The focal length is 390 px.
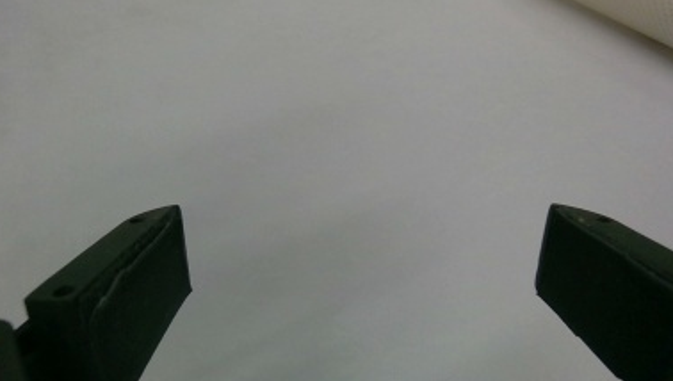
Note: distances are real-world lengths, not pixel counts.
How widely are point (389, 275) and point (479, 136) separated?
11.3cm

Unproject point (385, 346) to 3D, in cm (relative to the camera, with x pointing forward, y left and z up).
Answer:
(16.8, -2.1, -6.8)

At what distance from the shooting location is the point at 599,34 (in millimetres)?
323

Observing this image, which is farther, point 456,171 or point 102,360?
point 456,171

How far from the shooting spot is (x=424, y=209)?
0.209 m

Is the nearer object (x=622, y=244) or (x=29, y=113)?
(x=622, y=244)

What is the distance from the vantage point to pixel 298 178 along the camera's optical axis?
0.206 metres

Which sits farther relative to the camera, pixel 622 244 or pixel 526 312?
pixel 526 312

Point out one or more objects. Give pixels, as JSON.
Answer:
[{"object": "folded mesh cloth", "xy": [650, 13]}]

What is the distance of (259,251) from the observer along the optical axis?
7.15 inches

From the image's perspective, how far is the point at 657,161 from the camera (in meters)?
0.255

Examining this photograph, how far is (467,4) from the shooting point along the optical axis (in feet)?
1.039

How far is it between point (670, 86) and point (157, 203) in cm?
36.8

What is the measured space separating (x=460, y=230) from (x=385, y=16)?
0.176 metres

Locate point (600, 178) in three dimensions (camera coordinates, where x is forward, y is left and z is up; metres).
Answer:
(0.239, -0.161, 0.007)

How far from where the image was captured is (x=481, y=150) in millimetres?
237

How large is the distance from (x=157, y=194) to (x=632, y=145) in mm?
295

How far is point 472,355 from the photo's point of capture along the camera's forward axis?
17.2cm
